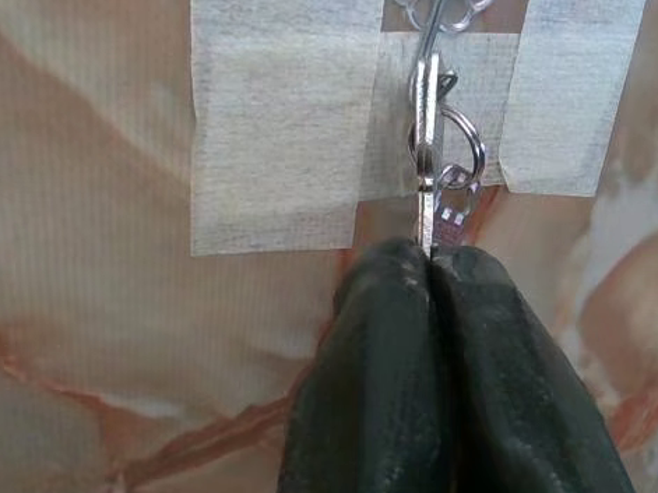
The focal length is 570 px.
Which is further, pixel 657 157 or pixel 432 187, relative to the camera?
pixel 657 157

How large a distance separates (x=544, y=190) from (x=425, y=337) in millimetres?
80

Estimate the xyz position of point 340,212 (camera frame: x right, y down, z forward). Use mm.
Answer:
(2, -7, 114)

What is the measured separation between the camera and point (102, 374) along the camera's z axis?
0.112m

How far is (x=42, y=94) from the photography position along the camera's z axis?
0.088 meters

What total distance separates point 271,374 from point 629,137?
105 millimetres

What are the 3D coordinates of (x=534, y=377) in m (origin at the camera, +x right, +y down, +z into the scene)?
(0.022, 0.014, 0.061)

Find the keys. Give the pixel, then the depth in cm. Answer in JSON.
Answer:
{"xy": [433, 200], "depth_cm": 11.7}

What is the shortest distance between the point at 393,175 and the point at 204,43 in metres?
0.044

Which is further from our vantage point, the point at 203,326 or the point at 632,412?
the point at 632,412

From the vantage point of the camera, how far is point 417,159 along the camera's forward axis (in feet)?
0.366

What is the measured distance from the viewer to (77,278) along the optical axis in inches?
4.04

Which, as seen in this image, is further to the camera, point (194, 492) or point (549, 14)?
point (194, 492)

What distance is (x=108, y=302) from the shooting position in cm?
10.6

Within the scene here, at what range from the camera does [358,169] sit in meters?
0.111

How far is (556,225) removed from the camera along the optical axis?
140 mm

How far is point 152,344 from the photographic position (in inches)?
4.46

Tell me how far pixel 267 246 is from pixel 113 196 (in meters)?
0.029
